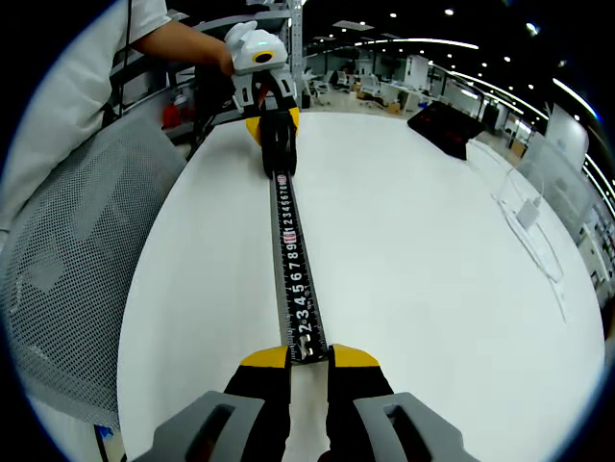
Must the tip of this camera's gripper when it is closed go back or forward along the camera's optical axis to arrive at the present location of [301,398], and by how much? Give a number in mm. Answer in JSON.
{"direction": "back", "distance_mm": 21}

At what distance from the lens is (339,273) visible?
0.168 m

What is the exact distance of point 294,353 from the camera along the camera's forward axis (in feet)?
0.367

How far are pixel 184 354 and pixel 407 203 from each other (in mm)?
283

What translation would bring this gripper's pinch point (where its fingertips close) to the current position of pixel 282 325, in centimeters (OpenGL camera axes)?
(-2.5, 0.3, -1.3)

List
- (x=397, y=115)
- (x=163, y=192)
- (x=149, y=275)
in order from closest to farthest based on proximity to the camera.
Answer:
1. (x=149, y=275)
2. (x=163, y=192)
3. (x=397, y=115)

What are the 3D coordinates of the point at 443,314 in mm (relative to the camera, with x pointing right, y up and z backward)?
(115, -60, -142)

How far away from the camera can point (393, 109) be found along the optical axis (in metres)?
3.257

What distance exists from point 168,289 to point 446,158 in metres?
0.533

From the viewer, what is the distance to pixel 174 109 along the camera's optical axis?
0.787 meters

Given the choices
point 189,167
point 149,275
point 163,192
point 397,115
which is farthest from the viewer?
point 397,115

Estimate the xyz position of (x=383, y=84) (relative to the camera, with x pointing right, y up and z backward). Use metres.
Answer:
(1.548, 3.402, -3.098)

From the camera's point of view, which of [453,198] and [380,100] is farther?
[380,100]

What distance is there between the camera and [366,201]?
231 millimetres

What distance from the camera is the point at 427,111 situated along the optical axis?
446 millimetres

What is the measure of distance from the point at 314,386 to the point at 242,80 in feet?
1.258

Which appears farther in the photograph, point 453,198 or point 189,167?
point 189,167

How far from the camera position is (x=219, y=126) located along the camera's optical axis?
1.515 ft

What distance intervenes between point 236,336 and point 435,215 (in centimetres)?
25.5

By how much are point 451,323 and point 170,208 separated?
0.342 metres

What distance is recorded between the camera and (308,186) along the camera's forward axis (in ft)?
0.809

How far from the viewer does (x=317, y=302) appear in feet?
0.456

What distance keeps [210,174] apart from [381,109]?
4.238 meters

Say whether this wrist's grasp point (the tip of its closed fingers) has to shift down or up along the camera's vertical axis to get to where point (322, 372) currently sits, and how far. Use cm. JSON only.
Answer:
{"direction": "down", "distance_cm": 2.2}

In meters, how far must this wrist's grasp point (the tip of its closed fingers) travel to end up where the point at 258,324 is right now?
0.044

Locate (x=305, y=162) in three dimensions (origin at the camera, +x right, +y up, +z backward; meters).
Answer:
(-0.008, 0.125, -0.289)

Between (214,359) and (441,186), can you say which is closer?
(214,359)
